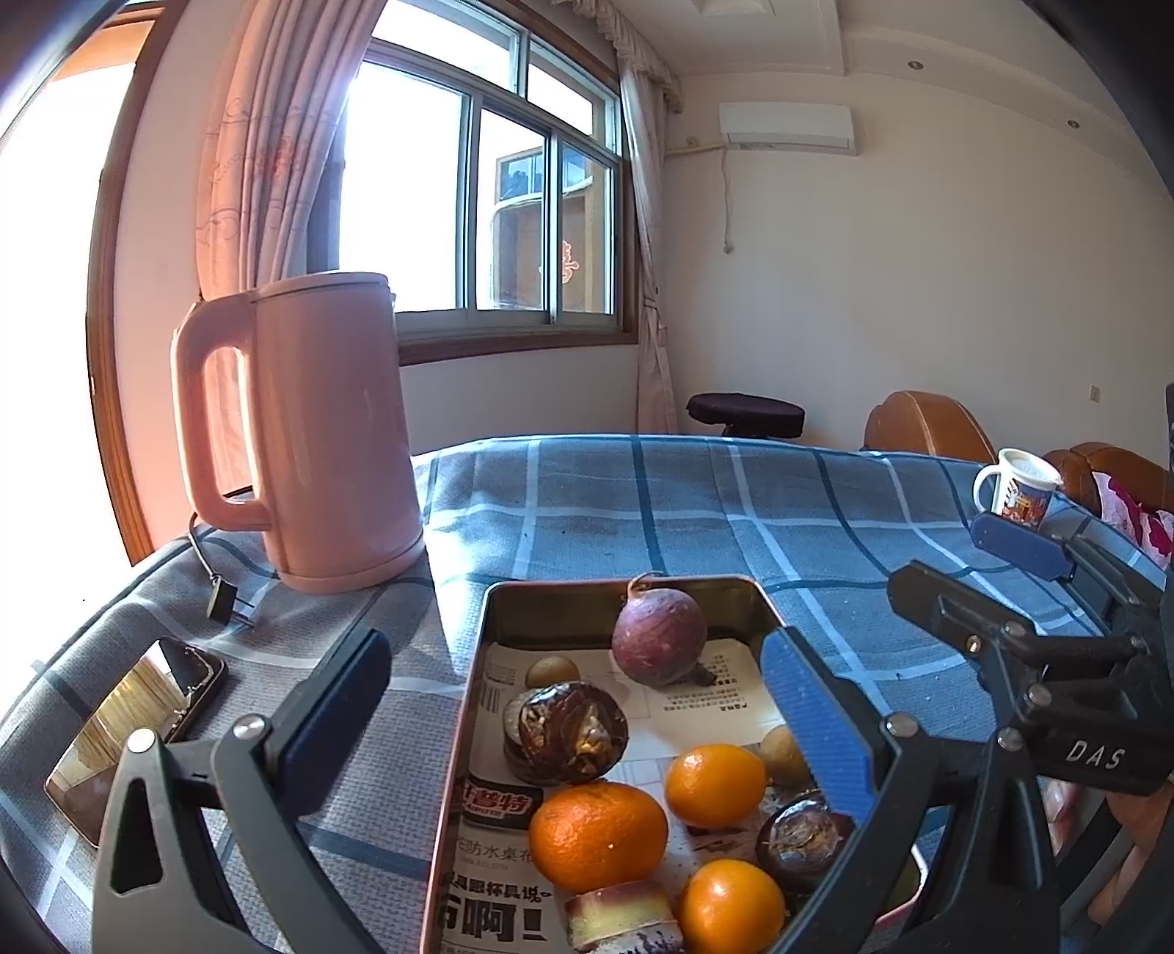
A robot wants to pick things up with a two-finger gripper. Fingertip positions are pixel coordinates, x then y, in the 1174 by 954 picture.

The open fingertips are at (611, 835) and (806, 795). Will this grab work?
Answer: No

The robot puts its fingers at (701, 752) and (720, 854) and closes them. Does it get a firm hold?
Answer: Yes

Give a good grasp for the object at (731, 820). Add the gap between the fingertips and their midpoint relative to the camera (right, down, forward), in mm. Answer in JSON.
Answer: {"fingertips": [[671, 740], [744, 867]], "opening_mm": 71, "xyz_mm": [53, 121, 147]}

